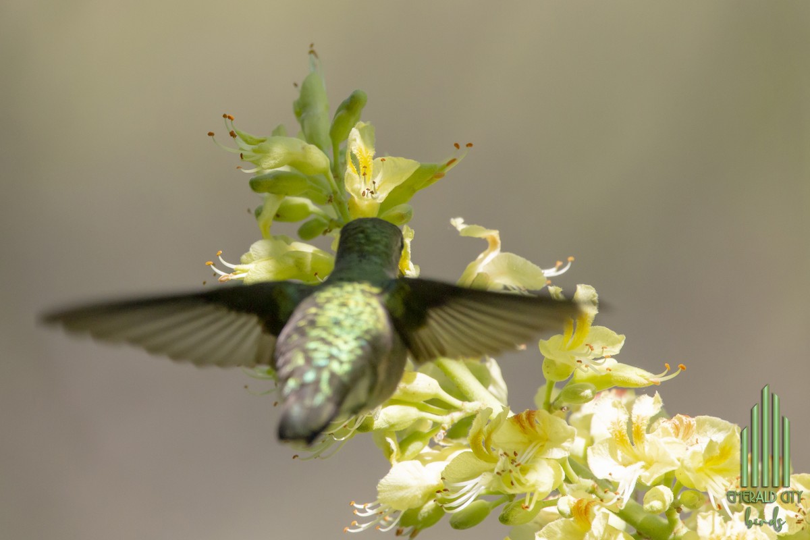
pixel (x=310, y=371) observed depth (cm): 23.8
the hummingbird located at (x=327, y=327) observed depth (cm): 24.7
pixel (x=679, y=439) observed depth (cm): 26.2
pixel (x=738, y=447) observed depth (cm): 25.5
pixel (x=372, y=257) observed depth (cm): 25.9
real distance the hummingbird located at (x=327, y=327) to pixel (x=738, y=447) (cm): 8.6
